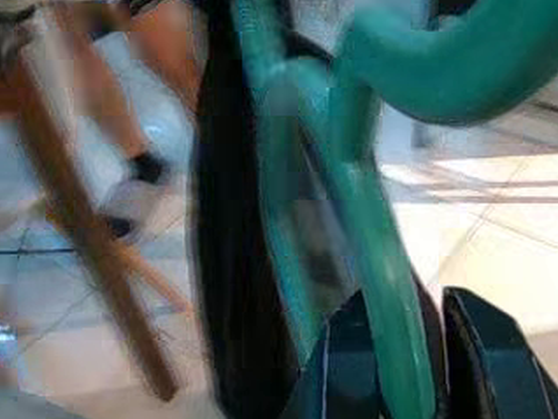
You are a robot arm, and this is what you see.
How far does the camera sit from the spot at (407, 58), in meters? roughly 0.069 m
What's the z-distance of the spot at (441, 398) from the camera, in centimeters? roughly 7.5 cm
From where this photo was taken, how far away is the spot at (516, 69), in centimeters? roughly 6.1 cm
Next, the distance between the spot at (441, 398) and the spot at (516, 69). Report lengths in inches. roughly 1.4 in
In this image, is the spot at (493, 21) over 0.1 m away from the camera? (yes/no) no
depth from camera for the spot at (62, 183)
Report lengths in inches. roughly 35.3 in
